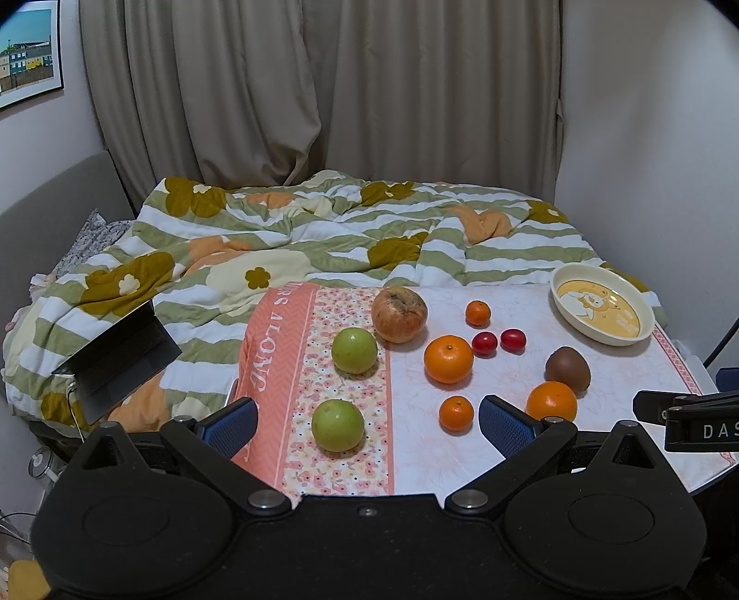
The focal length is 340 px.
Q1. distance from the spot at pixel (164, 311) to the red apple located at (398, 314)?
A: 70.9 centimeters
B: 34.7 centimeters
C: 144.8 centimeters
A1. A

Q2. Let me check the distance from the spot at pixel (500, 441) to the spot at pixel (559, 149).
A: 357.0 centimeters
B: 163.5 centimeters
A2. B

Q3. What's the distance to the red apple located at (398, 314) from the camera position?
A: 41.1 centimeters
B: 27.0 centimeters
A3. A

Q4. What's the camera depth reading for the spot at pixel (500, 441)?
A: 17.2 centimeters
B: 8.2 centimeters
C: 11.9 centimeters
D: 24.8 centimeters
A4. C

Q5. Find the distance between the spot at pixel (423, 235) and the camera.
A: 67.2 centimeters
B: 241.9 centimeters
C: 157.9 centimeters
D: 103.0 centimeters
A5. D

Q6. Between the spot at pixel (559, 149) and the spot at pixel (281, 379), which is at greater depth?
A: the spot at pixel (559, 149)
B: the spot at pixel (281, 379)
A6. A

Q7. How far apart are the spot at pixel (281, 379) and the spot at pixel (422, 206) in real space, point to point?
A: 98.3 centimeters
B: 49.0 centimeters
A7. A

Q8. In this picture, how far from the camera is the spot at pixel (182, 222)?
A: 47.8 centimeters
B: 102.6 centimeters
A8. B

